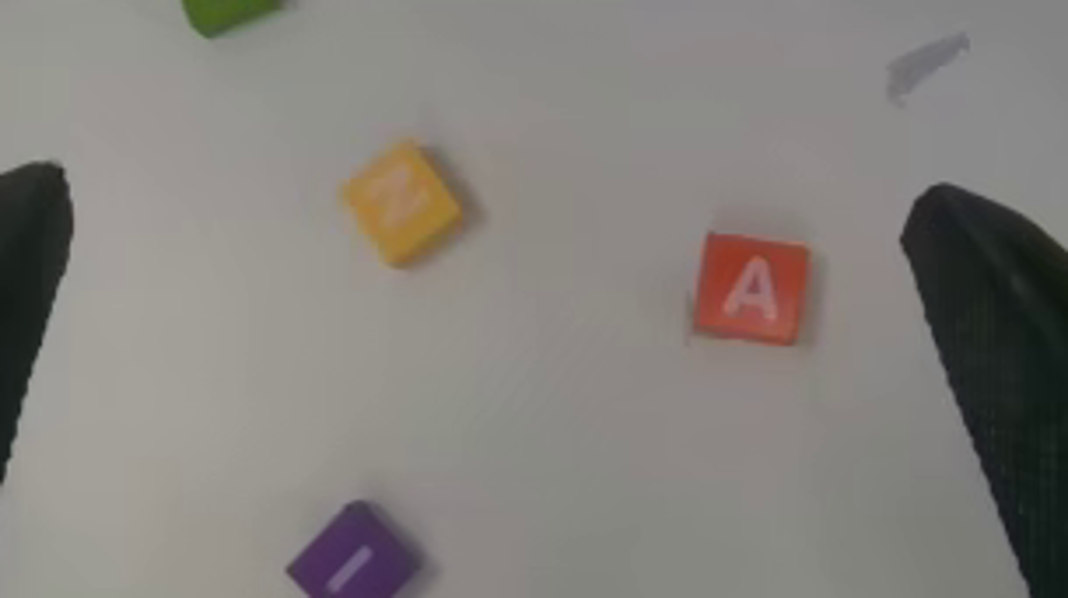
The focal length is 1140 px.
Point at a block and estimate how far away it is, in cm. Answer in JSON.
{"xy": [751, 292], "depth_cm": 33.7}
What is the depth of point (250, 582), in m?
0.371
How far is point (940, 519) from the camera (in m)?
0.333
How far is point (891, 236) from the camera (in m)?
0.346
